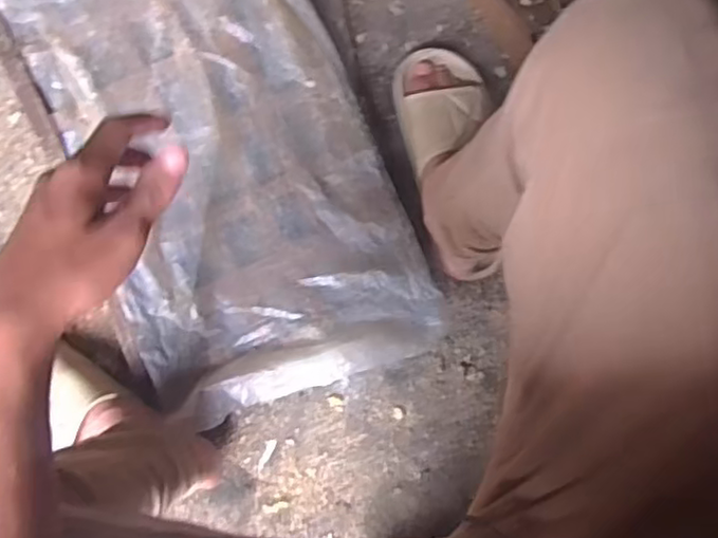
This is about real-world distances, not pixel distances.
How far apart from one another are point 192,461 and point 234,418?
0.371ft

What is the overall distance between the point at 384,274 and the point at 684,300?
45.3cm

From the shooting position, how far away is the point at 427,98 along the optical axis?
2.707 ft

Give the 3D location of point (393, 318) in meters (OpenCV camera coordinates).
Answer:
(0.037, 0.058, 0.806)

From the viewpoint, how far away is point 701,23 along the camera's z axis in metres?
0.366

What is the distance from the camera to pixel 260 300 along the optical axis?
81.2 centimetres

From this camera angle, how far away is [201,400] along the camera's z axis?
78.8 cm

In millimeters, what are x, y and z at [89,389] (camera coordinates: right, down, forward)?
(-306, 137, 775)

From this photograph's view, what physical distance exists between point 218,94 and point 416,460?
19.41 inches

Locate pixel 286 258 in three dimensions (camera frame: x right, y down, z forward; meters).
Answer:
(-0.087, -0.011, 0.813)

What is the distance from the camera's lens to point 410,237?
31.30 inches

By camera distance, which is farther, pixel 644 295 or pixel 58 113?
pixel 58 113

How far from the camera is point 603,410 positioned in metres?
0.394

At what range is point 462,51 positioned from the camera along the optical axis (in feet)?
2.913

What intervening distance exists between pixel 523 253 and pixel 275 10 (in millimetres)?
494

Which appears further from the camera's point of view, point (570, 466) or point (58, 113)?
point (58, 113)

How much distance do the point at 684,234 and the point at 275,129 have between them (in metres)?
0.535

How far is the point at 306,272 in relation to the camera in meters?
0.815

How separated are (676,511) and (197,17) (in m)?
0.685

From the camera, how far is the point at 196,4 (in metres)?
0.796
